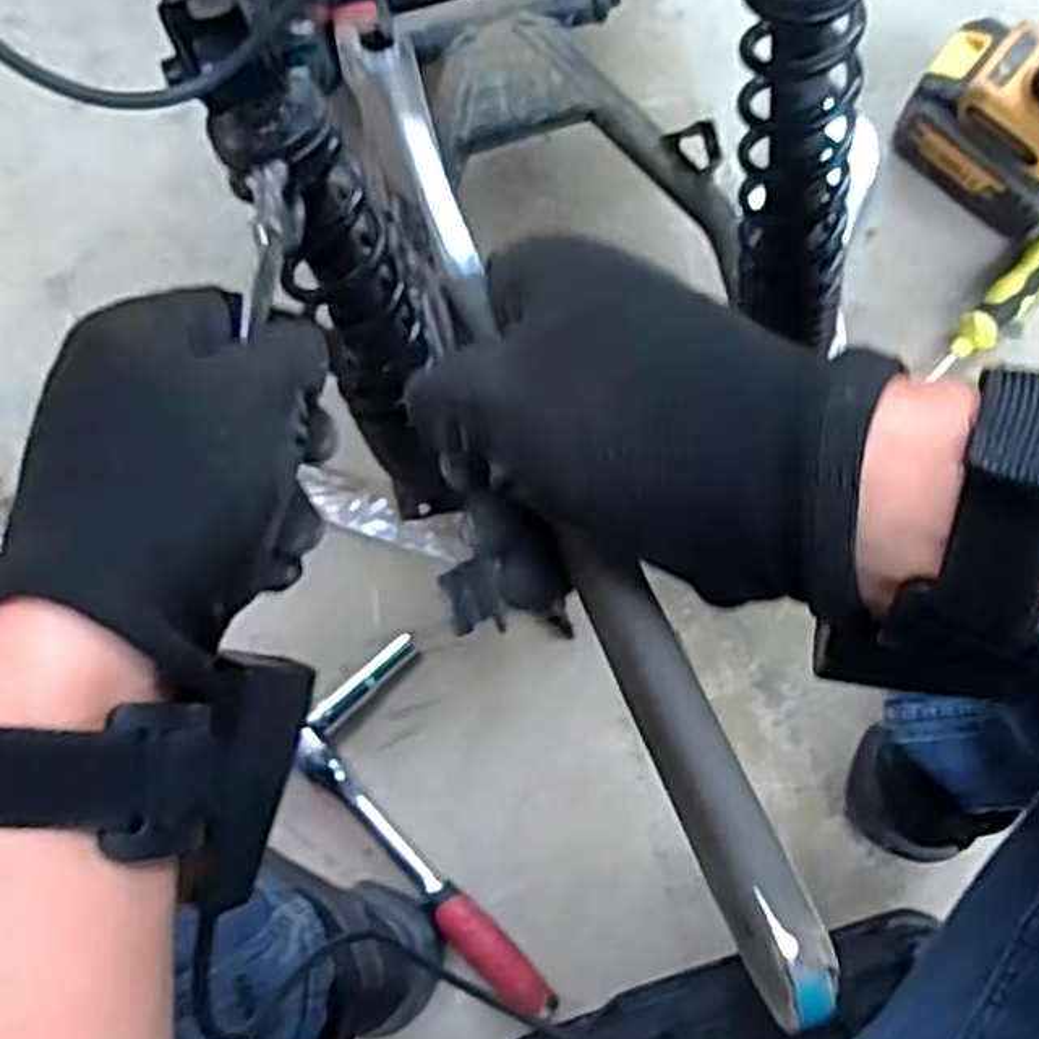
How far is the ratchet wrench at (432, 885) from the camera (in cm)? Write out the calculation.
Edges: (393, 638), (543, 1019)
Real span parallel to the image plane ≈ 25.3 cm
Span in the image = √((543 − 393)² + (1019 − 638)²) = 409 px
Focal length ≈ 1060 px
Depth = focal length × real span / span in the image = 1060 × 25.3 / 409 = 65.6 cm
